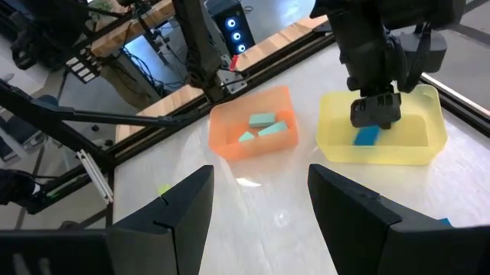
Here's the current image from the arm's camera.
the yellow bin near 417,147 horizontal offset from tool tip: 0.248 meters right
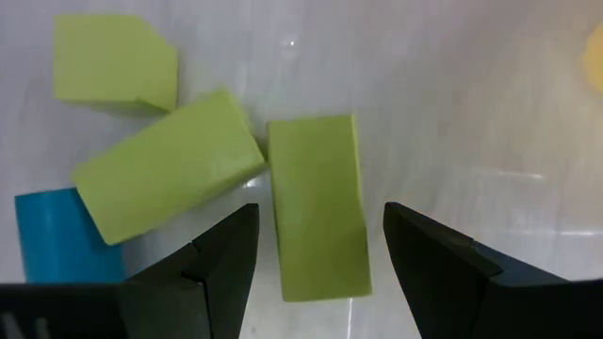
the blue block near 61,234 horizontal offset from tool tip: 0.093 meters left
